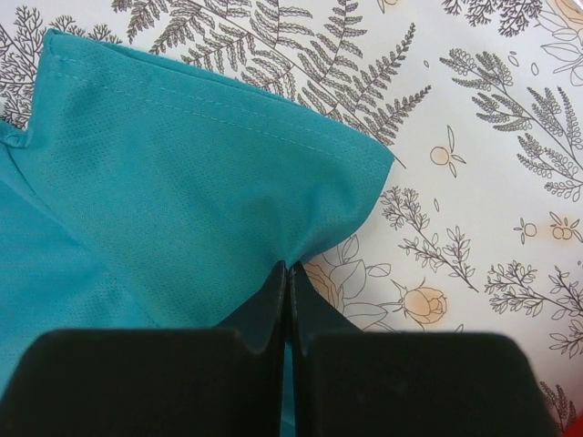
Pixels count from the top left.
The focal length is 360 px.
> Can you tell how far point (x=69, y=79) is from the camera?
Somewhere near 14.1 cm.
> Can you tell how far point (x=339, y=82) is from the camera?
Somewhere near 15.5 cm.
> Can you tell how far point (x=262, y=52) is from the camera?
Somewhere near 15.4 cm.
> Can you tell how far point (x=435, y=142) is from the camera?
Somewhere near 15.6 cm.
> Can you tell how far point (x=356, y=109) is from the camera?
Somewhere near 15.5 cm.
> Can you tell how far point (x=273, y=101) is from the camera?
Somewhere near 14.9 cm.
